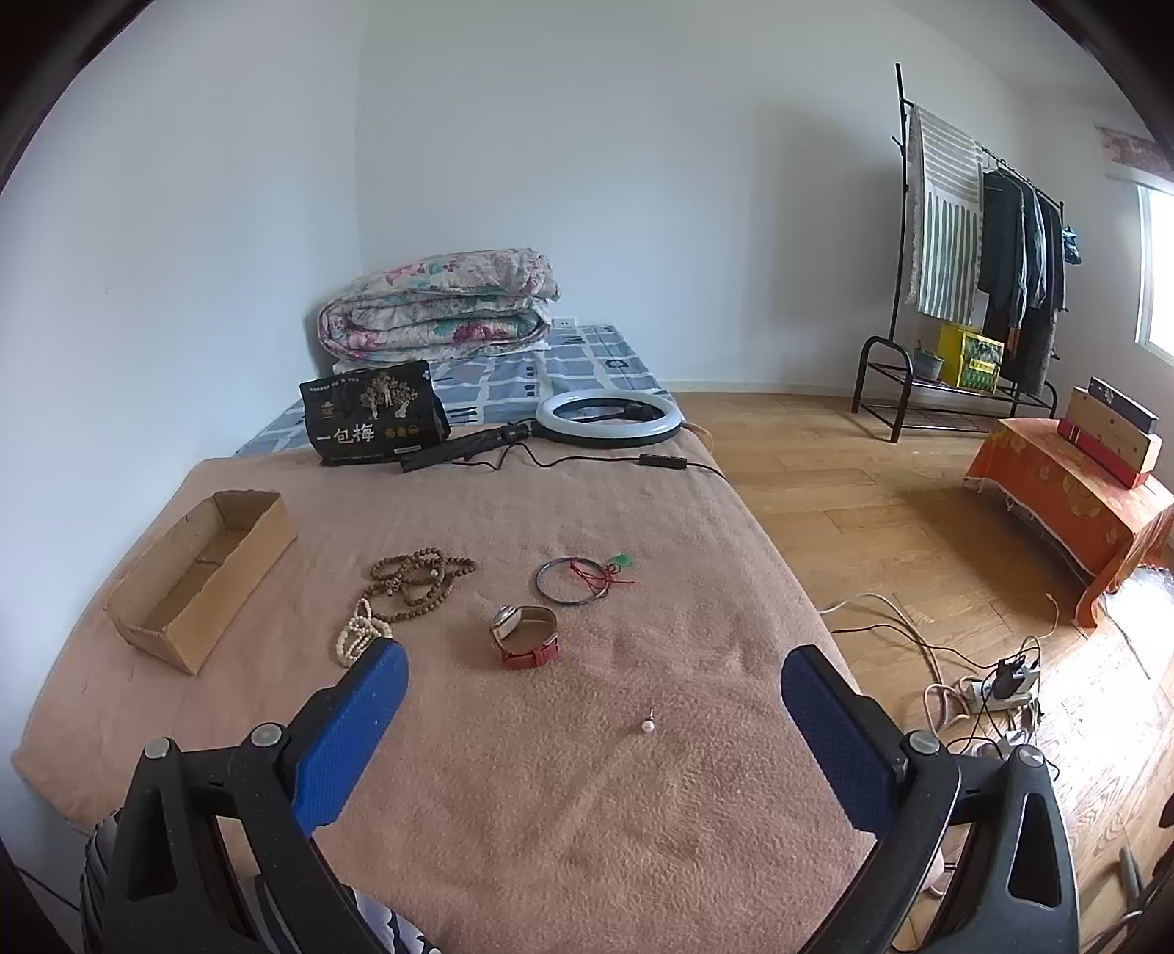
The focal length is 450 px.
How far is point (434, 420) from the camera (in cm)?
65.0
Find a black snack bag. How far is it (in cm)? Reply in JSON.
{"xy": [373, 415], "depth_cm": 64.0}
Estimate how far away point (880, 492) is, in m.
1.205
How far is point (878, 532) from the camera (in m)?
1.036
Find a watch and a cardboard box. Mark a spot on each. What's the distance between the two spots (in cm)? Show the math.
Watch: at (507, 617), depth ≈ 38.0 cm
Cardboard box: at (213, 581), depth ≈ 34.1 cm
Offset in the image plane ≈ 31.7 cm
Depth offset = 38.0 − 34.1 = 3.9 cm
Total distance = √(offset in the image plane² + depth offset²) = √(31.7² + 3.9²) = 31.9 cm
